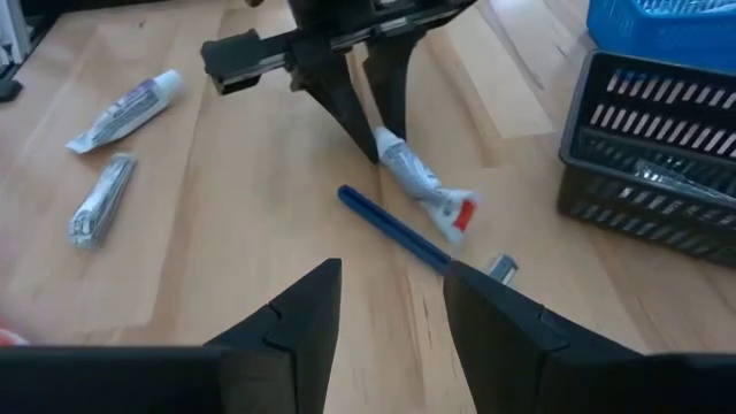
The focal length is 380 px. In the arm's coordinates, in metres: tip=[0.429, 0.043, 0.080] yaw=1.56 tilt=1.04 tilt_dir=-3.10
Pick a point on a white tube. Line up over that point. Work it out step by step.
White tube: at (150, 98)
Where the gripper would land: (401, 366)
Error right in the image ~ -0.189 m
Error up in the image ~ 0.201 m
Image right, in the arm's axes = (cos(yaw), sin(yaw)) = (cos(1.56), sin(1.56)) = (0.011, 1.000)
Image up, in the arm's axes = (-sin(yaw), cos(yaw)) = (-1.000, 0.011)
Move = error right * image right + error up * image up = -0.189 * (0.011, 1.000) + 0.201 * (-1.000, 0.011) = (-0.203, -0.187) m
New position = tip + move = (0.429, 0.043) + (-0.203, -0.187) = (0.226, -0.144) m
Length of the move = sqrt((-0.203)**2 + (-0.187)**2) = 0.276 m
Already lined up (within 0.02 m)? 0.276 >= 0.02, so no
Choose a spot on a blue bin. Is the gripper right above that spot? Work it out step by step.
Blue bin: at (671, 30)
Where the gripper would land: (401, 366)
Error right in the image ~ 0.202 m
Error up in the image ~ 0.210 m
Image right, in the arm's axes = (cos(yaw), sin(yaw)) = (cos(1.56), sin(1.56)) = (0.011, 1.000)
Image up, in the arm's axes = (-sin(yaw), cos(yaw)) = (-1.000, 0.011)
Move = error right * image right + error up * image up = 0.202 * (0.011, 1.000) + 0.210 * (-1.000, 0.011) = (-0.208, 0.204) m
New position = tip + move = (0.429, 0.043) + (-0.208, 0.204) = (0.221, 0.247) m
Length of the move = sqrt((-0.208)**2 + 0.204**2) = 0.291 m
Lined up (within 0.02 m)? 0.291 >= 0.02, so no
